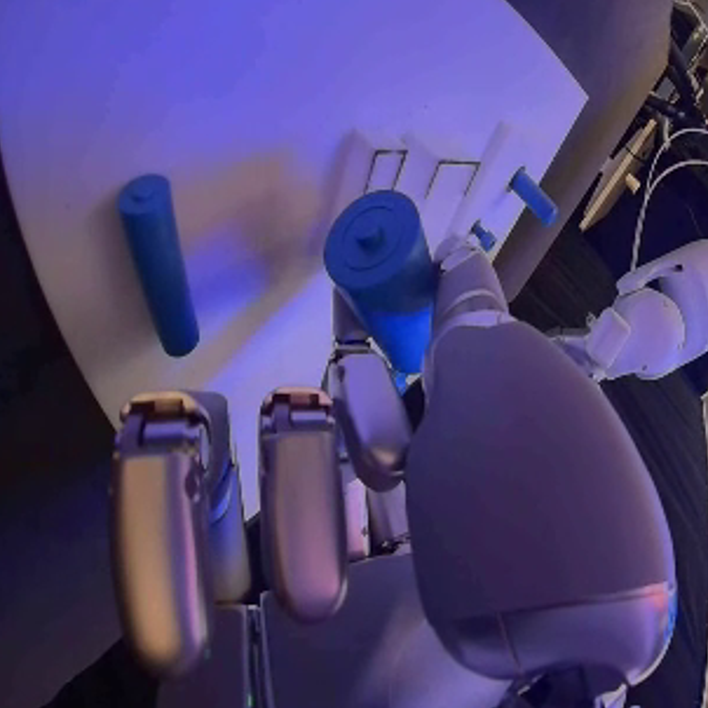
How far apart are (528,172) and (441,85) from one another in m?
0.17

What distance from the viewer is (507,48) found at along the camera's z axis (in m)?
0.12

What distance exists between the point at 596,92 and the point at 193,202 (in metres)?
0.36

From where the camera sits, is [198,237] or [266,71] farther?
[198,237]

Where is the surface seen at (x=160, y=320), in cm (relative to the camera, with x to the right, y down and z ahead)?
(-6.1, -0.9, 9.2)

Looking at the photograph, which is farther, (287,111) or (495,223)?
(495,223)

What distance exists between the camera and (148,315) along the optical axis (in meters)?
0.10

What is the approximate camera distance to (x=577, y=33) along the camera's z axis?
0.14 m

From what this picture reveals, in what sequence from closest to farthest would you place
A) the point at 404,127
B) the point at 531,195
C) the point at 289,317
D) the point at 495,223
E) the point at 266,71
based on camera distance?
the point at 266,71 < the point at 404,127 < the point at 289,317 < the point at 531,195 < the point at 495,223

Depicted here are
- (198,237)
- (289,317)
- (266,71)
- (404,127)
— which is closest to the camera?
(266,71)

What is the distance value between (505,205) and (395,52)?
19.5cm

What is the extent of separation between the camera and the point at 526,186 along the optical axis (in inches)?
7.93

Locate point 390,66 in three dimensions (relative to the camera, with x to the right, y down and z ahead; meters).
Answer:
(0.009, -0.082, 0.096)

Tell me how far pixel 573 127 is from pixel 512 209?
0.10 m

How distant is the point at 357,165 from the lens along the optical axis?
117mm

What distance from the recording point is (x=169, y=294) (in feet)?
0.29

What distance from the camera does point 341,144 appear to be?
0.11 metres

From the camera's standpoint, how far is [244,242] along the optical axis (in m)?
0.11

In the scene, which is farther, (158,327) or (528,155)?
(528,155)

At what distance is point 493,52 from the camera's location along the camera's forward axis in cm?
11.5

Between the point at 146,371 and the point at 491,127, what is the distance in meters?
0.20

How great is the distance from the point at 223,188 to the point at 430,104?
89mm

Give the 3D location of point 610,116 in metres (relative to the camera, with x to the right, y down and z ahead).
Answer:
(0.336, -0.274, 0.290)
